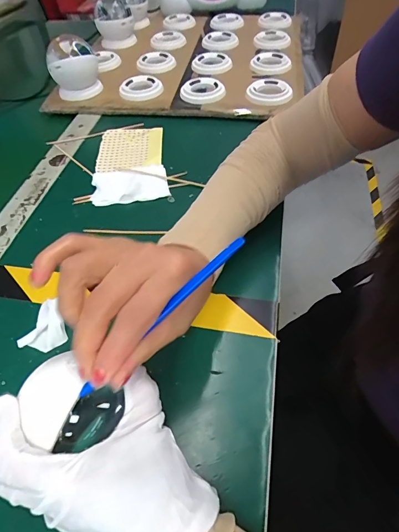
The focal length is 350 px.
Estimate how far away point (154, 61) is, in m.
0.646
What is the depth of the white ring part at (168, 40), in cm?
74.0
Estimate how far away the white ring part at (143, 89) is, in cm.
59.3
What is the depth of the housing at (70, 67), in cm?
57.9
